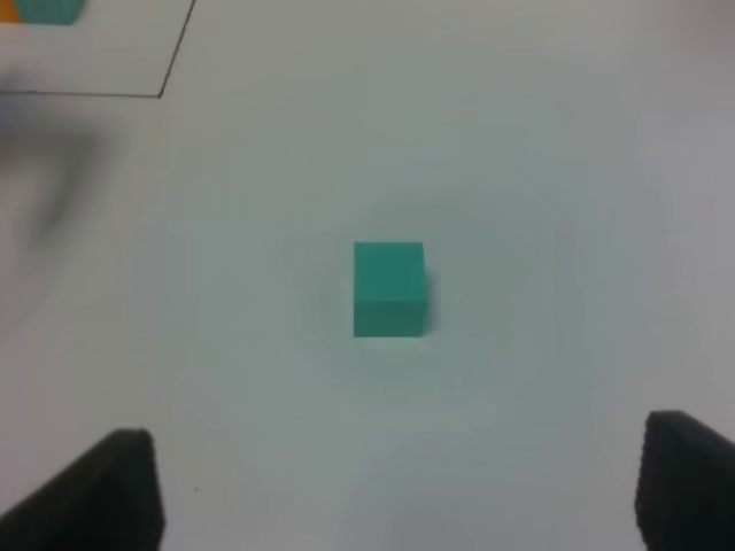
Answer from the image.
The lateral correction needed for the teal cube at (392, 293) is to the right.
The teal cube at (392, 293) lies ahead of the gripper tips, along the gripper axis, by 25.1 cm.
